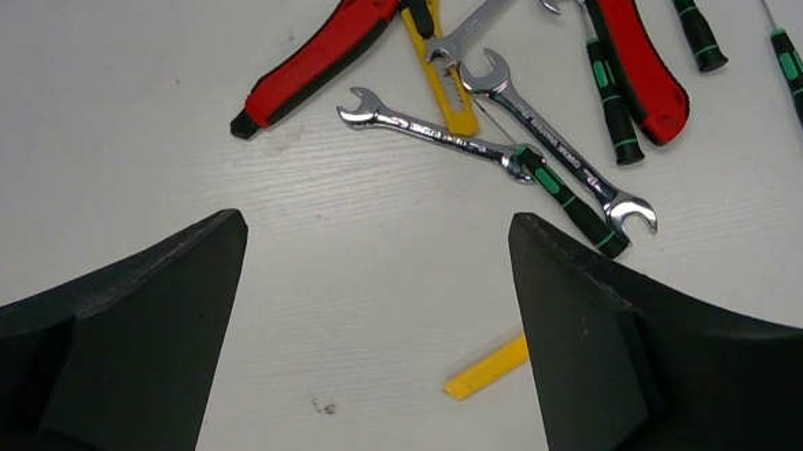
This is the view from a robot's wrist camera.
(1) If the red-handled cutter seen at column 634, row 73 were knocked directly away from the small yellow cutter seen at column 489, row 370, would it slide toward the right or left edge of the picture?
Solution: right
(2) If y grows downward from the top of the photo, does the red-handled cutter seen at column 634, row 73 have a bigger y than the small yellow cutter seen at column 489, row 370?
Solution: no
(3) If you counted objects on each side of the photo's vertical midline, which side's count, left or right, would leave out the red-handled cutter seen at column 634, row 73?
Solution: left
